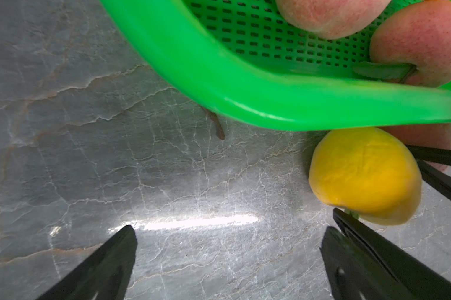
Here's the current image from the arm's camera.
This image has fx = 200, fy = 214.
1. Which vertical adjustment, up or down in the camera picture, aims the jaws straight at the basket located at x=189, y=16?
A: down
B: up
B
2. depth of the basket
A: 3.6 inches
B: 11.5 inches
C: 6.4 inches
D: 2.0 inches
D
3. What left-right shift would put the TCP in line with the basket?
0.4 inches to the left
